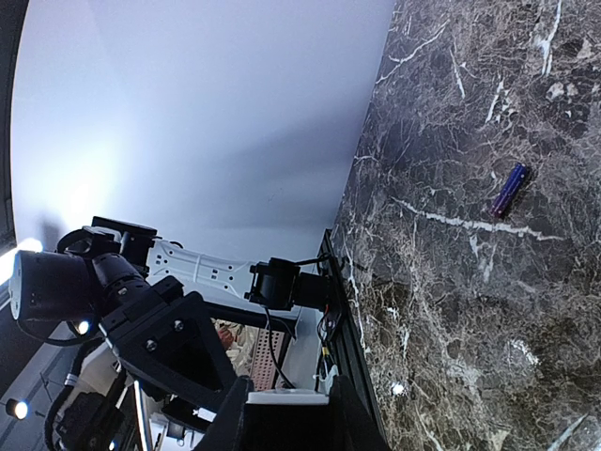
> Compute the depth of the surface at (231,135) in camera coordinates.
1) 1.461 m 2) 0.680 m
2) 0.680 m
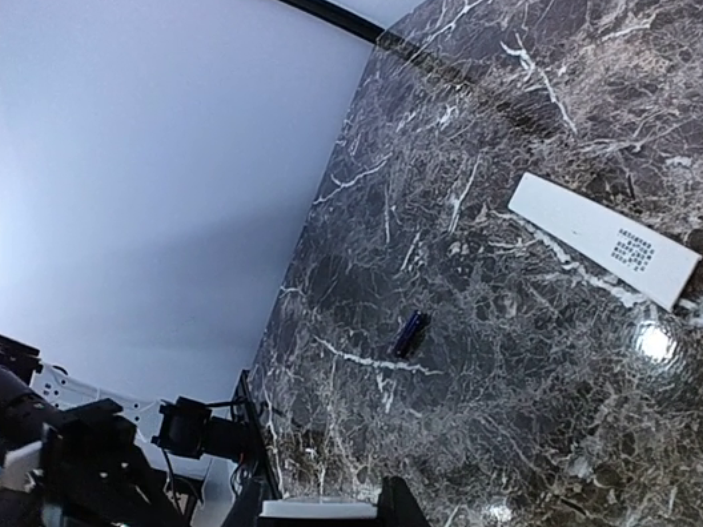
> Compute the depth of the surface at (421,194) in camera coordinates.
1) 0.435 m 2) 0.853 m
1) 0.435 m
